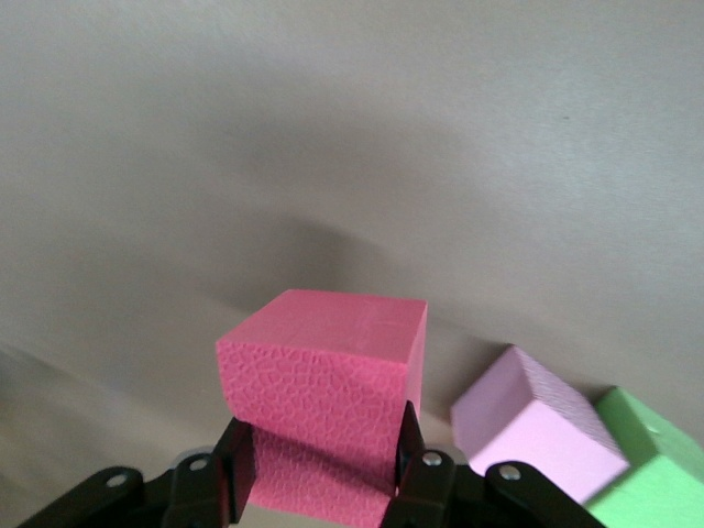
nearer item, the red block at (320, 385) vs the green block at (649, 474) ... the red block
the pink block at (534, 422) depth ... 21 centimetres
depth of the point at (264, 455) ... 14 centimetres
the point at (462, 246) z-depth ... 25 centimetres
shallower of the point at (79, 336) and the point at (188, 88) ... the point at (188, 88)
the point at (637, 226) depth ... 23 centimetres
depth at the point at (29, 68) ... 27 centimetres
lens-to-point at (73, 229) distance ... 30 centimetres
